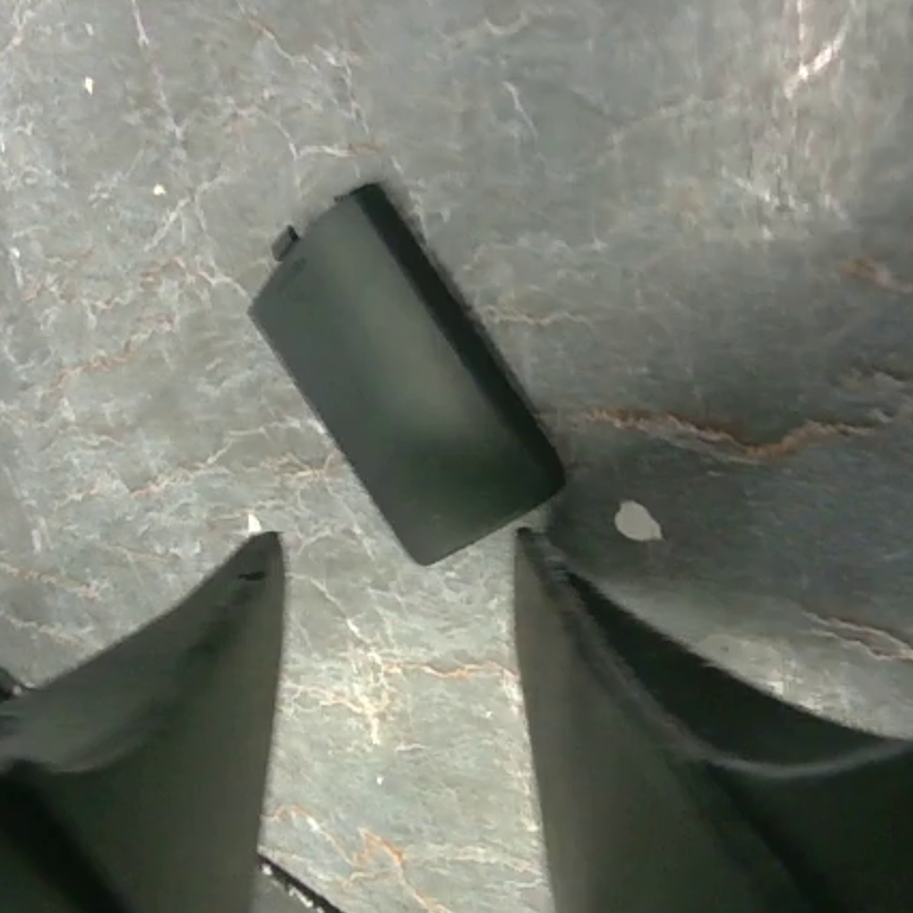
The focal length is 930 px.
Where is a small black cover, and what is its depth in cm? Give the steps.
Location: (403, 367)
Edges: (304, 229), (502, 527)
Size in the image = sqrt((502 - 304)^2 + (527 - 229)^2) = 358 px
Physical size: about 5.8 cm
Depth = focal length * physical size / size in the image = 930 * 5.8 / 358 = 15.1 cm
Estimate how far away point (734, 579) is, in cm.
12.9
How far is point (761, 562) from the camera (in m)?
0.124
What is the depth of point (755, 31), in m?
0.100
